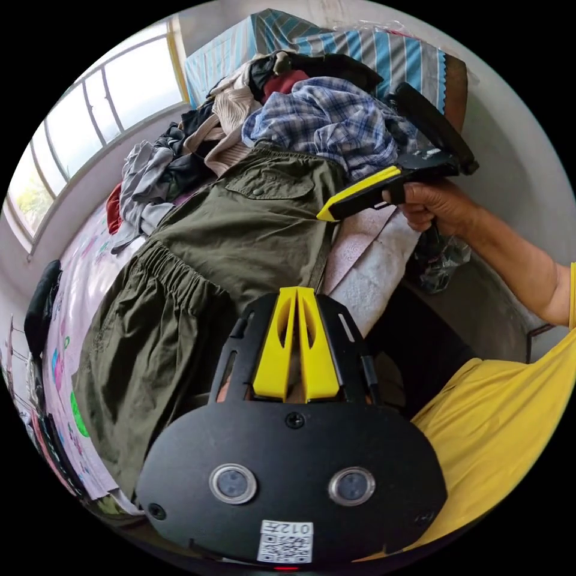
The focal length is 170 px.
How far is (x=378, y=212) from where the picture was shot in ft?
0.81

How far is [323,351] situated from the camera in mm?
77

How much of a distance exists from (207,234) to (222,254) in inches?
2.07

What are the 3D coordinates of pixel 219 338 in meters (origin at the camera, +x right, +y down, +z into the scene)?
(-0.072, 0.046, 0.160)

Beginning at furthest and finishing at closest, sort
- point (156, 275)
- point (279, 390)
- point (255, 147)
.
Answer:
point (255, 147)
point (156, 275)
point (279, 390)

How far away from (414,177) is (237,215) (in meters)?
0.24

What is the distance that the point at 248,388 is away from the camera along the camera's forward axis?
62 millimetres

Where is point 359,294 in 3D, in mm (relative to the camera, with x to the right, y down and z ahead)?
(81, 0, 188)

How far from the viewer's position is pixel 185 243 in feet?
0.74

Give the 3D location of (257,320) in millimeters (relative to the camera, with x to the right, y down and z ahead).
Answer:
(-18, 15, 93)

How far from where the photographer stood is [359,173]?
27.9 centimetres

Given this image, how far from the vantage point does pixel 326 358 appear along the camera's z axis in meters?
0.07

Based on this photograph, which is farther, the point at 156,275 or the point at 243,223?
the point at 243,223

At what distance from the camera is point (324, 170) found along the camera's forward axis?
0.26m

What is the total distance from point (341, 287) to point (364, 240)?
87 millimetres

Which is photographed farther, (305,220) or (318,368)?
(305,220)

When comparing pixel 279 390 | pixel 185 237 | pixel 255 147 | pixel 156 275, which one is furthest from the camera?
pixel 255 147

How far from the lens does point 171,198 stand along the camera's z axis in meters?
0.38

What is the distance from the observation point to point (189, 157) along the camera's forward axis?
1.052ft

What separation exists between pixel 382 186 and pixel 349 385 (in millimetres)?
174

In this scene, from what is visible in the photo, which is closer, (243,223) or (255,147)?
(243,223)

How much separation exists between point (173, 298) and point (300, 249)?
0.528ft

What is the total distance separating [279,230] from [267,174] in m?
0.17
